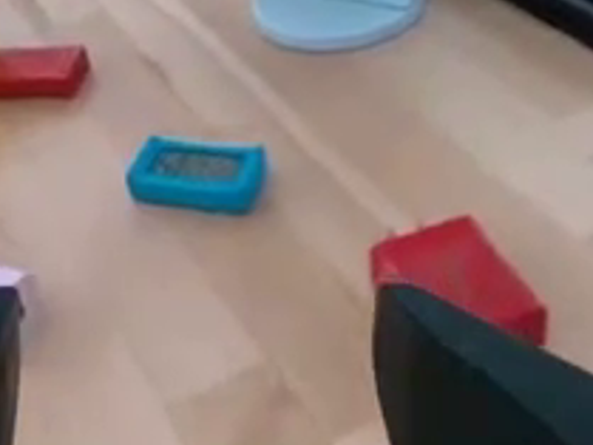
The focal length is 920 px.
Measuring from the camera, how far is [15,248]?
0.450m

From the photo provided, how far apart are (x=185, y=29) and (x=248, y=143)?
0.129 m

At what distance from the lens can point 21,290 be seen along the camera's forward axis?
1.301 ft

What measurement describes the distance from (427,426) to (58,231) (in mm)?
383

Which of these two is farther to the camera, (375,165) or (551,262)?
(375,165)

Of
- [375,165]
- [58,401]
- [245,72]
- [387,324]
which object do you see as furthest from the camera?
[245,72]

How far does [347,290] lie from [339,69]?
16.6 cm

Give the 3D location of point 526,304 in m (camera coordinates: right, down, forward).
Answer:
(0.082, 0.030, 0.362)

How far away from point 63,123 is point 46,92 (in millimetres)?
31

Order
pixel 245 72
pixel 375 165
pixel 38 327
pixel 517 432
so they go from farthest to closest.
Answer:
pixel 245 72
pixel 375 165
pixel 38 327
pixel 517 432

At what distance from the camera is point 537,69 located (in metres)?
0.509

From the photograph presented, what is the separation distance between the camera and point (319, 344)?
0.390 m

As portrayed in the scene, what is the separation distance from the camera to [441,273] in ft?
1.239

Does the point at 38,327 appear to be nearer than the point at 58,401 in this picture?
No

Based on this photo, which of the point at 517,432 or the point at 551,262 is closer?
the point at 517,432

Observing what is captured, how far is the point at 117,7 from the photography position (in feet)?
2.016

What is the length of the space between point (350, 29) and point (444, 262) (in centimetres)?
20.5

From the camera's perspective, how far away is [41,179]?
1.600ft

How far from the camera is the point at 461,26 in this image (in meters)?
0.546

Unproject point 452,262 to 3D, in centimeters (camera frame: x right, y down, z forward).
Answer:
(5.9, 1.5, 38.1)

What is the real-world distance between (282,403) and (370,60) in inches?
9.26

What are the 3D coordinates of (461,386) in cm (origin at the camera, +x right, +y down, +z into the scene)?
(1.4, 1.5, 8.9)

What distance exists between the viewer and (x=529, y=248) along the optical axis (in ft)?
1.376
